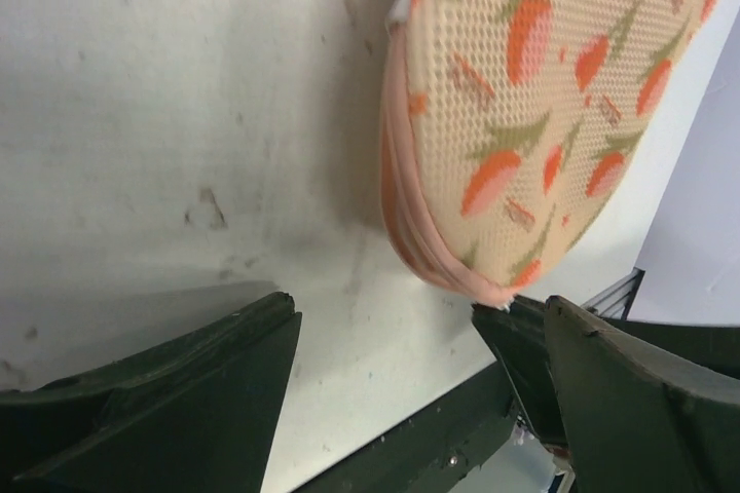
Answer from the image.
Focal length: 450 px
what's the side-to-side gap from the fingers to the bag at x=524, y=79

Right 34 millimeters.

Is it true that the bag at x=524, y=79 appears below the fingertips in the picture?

No.

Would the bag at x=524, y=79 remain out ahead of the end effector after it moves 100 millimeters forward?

No.

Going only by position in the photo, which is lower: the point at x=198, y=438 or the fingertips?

The point at x=198, y=438.

